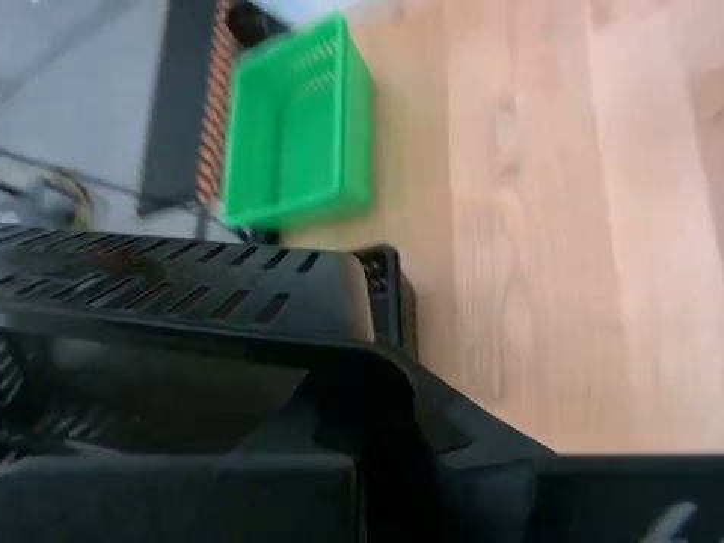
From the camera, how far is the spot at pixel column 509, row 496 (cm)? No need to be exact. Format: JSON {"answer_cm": 4}
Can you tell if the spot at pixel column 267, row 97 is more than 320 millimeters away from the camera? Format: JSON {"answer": true}
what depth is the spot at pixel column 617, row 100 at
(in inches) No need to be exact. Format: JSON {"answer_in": 12}
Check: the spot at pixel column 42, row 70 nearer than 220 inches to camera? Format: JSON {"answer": true}
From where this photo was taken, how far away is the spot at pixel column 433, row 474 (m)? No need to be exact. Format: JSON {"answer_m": 0.06}
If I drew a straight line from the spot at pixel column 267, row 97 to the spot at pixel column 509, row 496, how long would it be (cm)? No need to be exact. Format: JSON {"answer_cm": 44}
